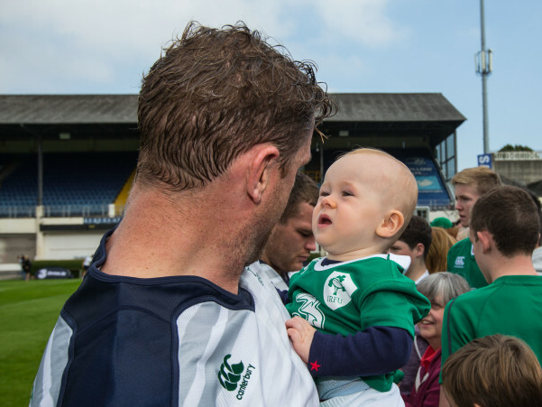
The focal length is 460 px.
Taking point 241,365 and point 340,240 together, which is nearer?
point 241,365

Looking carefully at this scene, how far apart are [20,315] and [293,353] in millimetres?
11741

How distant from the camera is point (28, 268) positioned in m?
23.7

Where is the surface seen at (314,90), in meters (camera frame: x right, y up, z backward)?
(0.12, 0.31, -1.27)

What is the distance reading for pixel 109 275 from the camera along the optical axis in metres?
1.01

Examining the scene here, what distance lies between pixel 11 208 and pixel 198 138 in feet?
101

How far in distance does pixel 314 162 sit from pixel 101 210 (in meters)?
13.4

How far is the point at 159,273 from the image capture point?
1048 mm

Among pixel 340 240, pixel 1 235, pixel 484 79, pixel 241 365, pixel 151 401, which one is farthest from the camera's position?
pixel 1 235

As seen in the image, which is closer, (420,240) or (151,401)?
(151,401)

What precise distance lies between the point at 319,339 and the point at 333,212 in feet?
1.74

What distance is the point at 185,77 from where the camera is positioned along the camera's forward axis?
1087 millimetres

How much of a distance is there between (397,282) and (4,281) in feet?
83.9

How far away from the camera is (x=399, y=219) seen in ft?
5.96

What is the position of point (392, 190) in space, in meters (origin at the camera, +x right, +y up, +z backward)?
(0.48, 0.05, -1.82)

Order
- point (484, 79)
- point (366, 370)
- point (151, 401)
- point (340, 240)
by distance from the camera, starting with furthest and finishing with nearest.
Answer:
point (484, 79), point (340, 240), point (366, 370), point (151, 401)

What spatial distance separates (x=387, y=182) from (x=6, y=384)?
19.6 feet

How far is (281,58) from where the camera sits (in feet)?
3.99

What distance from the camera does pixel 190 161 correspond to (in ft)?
3.61

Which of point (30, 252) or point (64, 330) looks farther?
point (30, 252)

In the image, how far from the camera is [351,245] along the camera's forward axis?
175 centimetres

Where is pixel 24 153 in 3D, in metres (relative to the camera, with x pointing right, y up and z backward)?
(-17.15, 3.46, -31.98)

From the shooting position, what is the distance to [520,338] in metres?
2.21
